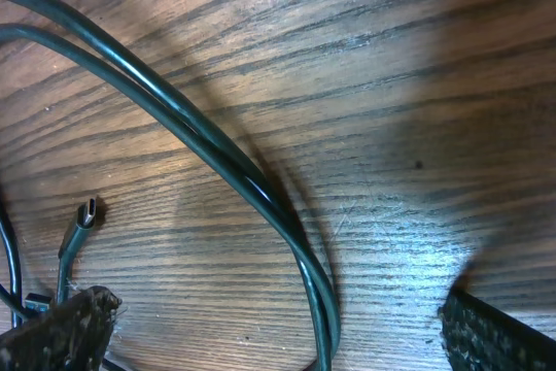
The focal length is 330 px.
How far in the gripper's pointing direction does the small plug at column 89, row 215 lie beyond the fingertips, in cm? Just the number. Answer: 3.9
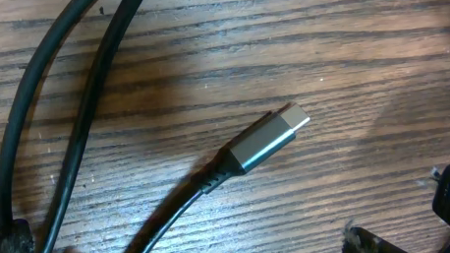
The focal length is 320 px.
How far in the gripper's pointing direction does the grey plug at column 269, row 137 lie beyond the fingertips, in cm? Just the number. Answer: 2.2
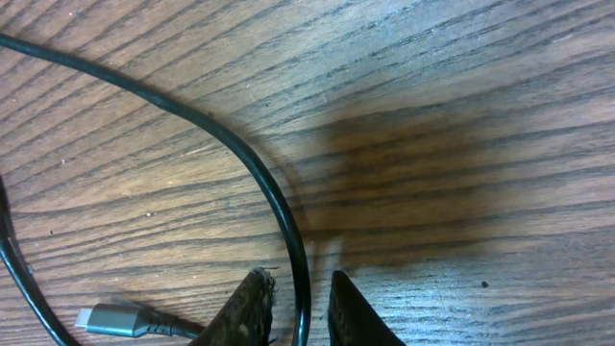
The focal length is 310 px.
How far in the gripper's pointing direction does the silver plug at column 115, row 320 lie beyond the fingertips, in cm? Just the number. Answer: 2.1
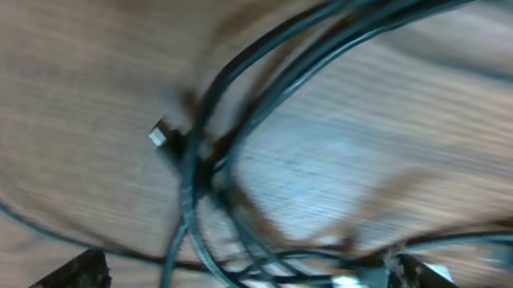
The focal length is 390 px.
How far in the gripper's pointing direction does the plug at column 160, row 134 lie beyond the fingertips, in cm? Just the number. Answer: 6.3
